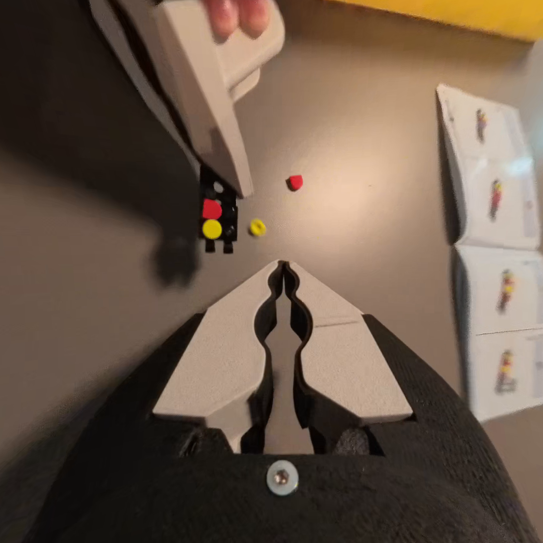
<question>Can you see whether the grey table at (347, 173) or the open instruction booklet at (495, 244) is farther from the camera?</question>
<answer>the open instruction booklet</answer>
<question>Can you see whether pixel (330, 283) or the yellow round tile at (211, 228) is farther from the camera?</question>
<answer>pixel (330, 283)</answer>
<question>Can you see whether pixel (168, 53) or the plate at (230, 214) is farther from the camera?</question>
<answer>the plate at (230, 214)</answer>
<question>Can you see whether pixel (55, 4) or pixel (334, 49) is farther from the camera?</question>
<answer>pixel (334, 49)</answer>
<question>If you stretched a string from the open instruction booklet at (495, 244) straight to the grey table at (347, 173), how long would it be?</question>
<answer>about 14.3 centimetres</answer>
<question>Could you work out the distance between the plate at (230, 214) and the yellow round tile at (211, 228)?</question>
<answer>about 1.1 centimetres</answer>
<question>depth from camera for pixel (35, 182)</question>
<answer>about 12.9 centimetres</answer>
